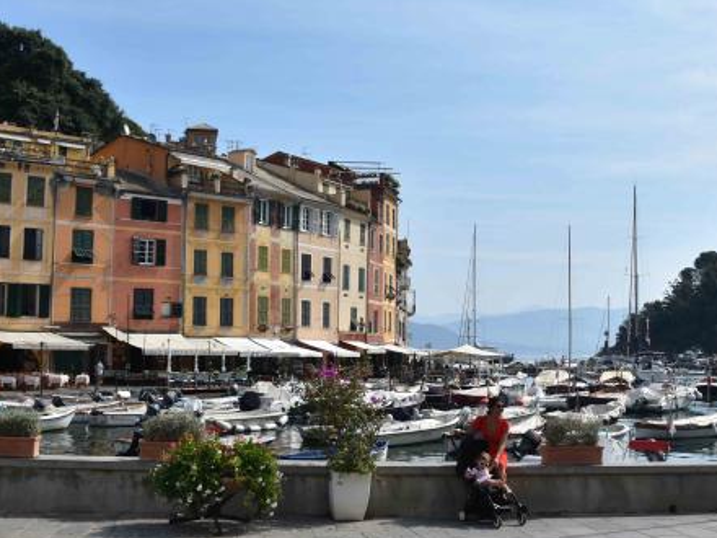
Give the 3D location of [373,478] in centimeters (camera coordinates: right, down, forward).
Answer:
(18, 241, 1221)

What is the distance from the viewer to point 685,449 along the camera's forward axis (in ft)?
136

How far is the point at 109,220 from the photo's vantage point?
53.9 metres

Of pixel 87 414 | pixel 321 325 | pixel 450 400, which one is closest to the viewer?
pixel 87 414

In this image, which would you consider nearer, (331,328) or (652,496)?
(652,496)

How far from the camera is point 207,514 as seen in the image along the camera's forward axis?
1110 cm

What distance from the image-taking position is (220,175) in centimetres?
5824

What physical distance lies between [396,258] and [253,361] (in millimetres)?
23305

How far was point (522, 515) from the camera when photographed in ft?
38.2

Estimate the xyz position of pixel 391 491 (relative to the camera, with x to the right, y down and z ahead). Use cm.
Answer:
(39, 257, 1225)

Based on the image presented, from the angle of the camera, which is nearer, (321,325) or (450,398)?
(450,398)

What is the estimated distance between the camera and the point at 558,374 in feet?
238

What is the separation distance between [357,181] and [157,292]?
21.8 meters

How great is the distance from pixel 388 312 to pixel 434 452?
3799cm

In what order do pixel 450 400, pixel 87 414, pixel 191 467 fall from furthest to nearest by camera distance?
pixel 450 400, pixel 87 414, pixel 191 467

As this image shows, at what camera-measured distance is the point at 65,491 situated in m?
12.2

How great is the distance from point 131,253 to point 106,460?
43.2 metres

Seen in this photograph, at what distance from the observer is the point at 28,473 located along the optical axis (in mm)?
12310

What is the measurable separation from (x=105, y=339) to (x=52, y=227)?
6.04 meters

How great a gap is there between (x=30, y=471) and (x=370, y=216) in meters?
57.5

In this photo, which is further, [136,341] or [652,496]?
[136,341]

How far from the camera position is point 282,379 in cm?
5318

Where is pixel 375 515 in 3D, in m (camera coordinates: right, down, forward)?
(0.20, 2.82, 12.13)
